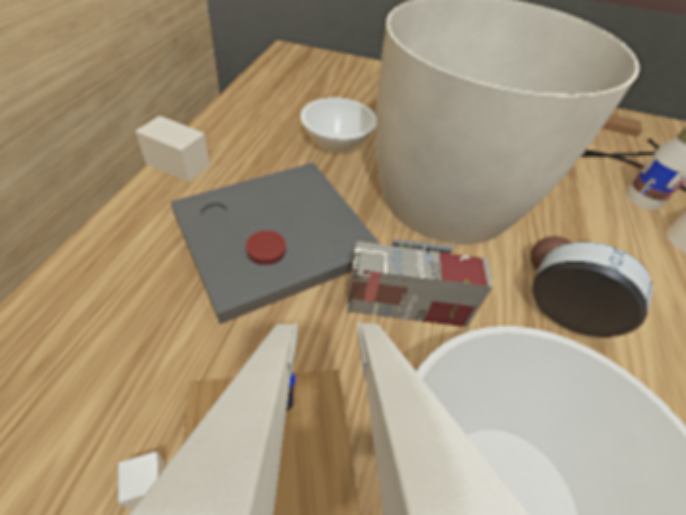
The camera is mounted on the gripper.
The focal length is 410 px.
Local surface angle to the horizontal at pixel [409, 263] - 0 degrees
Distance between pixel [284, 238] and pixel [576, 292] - 27 cm
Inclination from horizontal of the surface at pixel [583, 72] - 88 degrees
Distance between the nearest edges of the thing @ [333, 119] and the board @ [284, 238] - 3 cm
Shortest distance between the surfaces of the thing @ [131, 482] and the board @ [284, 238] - 11 cm
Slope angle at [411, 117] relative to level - 87 degrees
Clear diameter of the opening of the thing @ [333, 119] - 9 cm
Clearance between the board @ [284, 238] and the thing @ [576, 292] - 14 cm
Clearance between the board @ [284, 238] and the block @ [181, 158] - 4 cm
